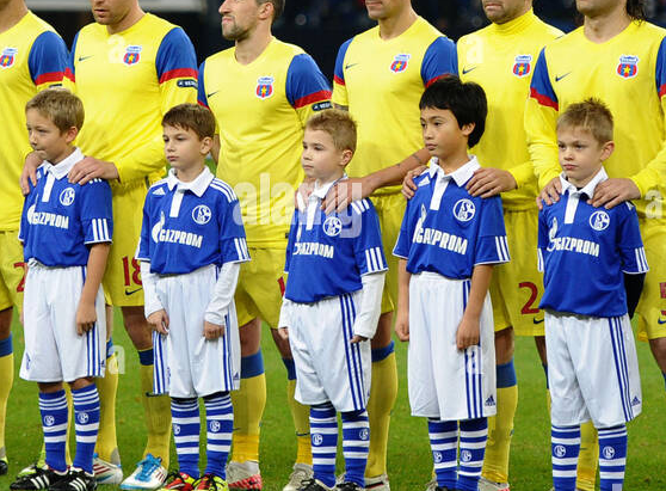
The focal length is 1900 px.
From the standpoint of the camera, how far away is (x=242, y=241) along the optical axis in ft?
25.8

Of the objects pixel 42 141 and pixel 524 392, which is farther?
pixel 524 392

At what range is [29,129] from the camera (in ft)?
26.7

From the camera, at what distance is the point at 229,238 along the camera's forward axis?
781 centimetres

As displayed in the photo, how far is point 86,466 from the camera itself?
818 cm

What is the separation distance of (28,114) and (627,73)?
8.16ft

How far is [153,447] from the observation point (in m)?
8.42

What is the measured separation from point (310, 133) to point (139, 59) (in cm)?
108

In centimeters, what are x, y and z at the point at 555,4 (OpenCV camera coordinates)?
(302, -328, 2598)

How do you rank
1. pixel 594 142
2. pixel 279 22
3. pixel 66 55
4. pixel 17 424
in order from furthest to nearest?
pixel 279 22
pixel 17 424
pixel 66 55
pixel 594 142

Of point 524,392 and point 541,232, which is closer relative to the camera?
point 541,232

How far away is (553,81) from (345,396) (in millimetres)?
1496

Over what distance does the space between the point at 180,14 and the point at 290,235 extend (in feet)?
59.9

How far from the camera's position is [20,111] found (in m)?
8.48

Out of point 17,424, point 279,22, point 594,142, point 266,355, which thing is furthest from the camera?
point 279,22

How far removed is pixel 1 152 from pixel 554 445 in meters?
2.86

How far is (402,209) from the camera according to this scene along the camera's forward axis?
800 cm

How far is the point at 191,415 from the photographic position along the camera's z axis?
26.5 ft

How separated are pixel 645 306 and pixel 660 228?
1.02 feet

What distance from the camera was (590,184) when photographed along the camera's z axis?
284 inches

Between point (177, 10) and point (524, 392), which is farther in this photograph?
point (177, 10)

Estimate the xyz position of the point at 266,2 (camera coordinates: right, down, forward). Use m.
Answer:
(-0.28, -1.03, 8.07)

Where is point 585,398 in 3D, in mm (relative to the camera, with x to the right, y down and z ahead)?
(949, 575, 7179)
